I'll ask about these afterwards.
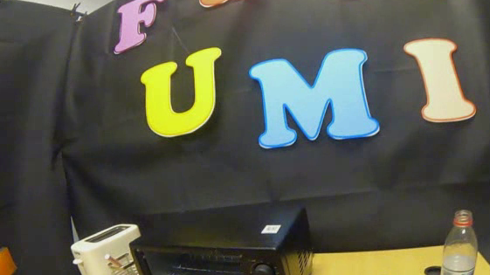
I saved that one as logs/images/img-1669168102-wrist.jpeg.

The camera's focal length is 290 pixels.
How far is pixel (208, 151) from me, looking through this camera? Around 86 cm.
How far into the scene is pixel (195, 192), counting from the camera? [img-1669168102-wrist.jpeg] It's about 88 cm away.
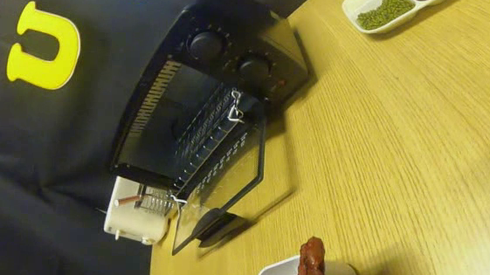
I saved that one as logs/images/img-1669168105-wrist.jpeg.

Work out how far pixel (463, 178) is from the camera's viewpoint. 13 cm or so.
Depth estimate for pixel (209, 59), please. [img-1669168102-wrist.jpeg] Somewhere near 88 cm.
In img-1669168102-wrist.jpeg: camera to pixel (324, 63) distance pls Around 73 cm.
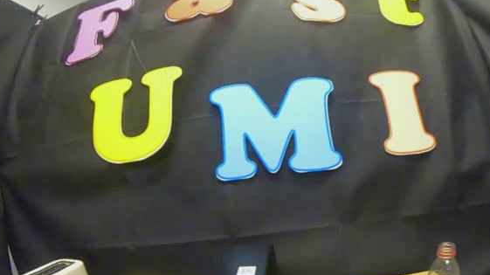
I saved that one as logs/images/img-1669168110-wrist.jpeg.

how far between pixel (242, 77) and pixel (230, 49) Around 12 cm.
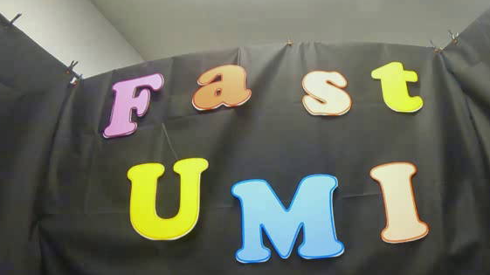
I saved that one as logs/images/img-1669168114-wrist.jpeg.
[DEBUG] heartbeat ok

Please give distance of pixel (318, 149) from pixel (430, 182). Roughly 39 cm in a straight line.
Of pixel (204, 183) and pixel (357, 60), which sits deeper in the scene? I'd go with pixel (357, 60).
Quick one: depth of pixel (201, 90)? 111 cm, roughly.
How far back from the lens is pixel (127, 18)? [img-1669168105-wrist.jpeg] It's about 62 cm away.
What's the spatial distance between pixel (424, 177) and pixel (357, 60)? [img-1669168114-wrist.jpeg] Around 61 cm.
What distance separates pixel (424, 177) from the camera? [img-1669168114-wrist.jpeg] The camera is 75 cm from pixel (424, 177).
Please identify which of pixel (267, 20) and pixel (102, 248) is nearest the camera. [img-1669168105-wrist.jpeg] Pixel (267, 20) is in front.
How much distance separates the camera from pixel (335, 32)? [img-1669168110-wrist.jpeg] 77 cm or so.
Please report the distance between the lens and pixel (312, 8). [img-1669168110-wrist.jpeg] Its depth is about 81 cm.
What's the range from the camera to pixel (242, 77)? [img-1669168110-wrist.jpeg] Around 78 cm.
